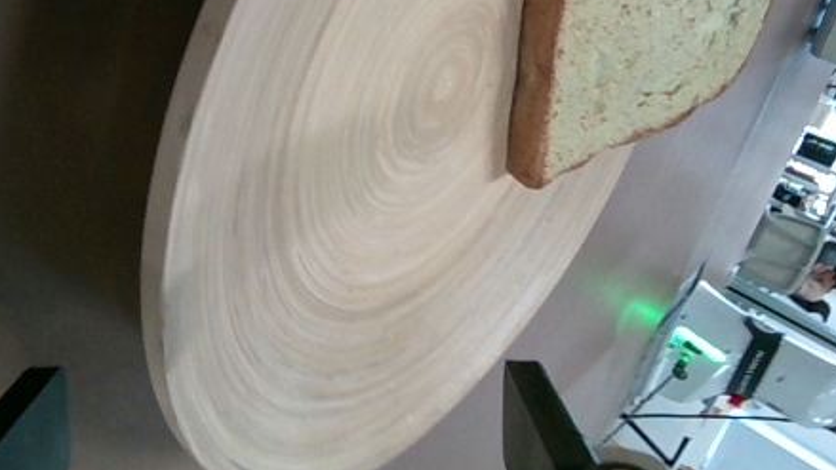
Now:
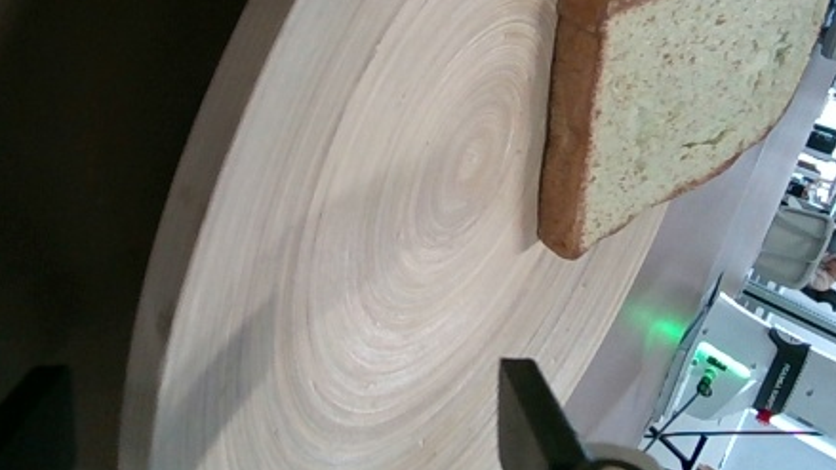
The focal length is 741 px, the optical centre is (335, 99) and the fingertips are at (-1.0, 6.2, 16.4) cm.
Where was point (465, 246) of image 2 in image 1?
[439, 164]
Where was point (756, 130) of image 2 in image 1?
[711, 87]
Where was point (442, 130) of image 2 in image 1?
[419, 50]
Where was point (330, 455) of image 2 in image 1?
[312, 326]
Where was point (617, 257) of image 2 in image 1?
[580, 198]
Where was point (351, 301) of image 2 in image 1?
[334, 193]
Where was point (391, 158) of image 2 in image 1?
[371, 69]
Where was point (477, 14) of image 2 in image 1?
out of view
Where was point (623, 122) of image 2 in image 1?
[584, 64]
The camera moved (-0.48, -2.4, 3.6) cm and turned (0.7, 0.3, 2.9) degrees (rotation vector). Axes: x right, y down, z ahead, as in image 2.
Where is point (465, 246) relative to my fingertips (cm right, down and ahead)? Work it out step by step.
Match in image 1: (439, 164)
Lens distortion: small
Corrected for the turn = (439, 164) rotated by (-0.7, -0.3, -2.9) degrees = (439, 168)
Disparity in y = 168 − 246 = -78 px
Pixels from centre = 168 − 99 = 69 px
Depth = (focal length × move down − pixels from centre × move ahead) / disparity = (741 × (-2.4) − 69 × 3.6) / (-78) = (-1778.4 − 248.4) / (-78) = -2026.8 / (-78) = 26.0 cm
Right of the camera = (x − centre x) × depth / focal length = (465 − 335) × 26.0 / 741 = 4.6 cm
Down from the camera = (y − centre y) × depth / focal length = (246 − 99) × 26.0 / 741 = 5.2 cm
From the fingertips = (right, down, depth) − fingertips = (4.6, 5.2, 26.0) − (-1.0, 6.2, 16.4) = (5.6, -1.0, 9.6) cm
Between the fingers? no
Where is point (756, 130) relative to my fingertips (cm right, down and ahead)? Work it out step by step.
Match in image 1: (711, 87)
Lens distortion: small
Corrected for the turn = (711, 87) rotated by (-0.7, -0.3, -2.9) degrees = (705, 77)
Disparity in y = 77 − 130 = -53 px
Pixels from centre = 77 − 99 = -22 px
Depth = (focal length × move down − pixels from centre × move ahead) / disparity = (741 × (-2.4) − (-22) × 3.6) / (-53) = (-1778.4 − (-79.2)) / (-53) = -1699.2 / (-53) = 32.1 cm
Right of the camera ≈ 18.5 cm
Down from the camera ≈ 1.3 cm
From the fingertips = (right, down, depth) − fingertips = (18.5, 1.3, 32.1) − (-1.0, 6.2, 16.4) = (19.5, -4.9, 15.7) cm
Between the fingers? no
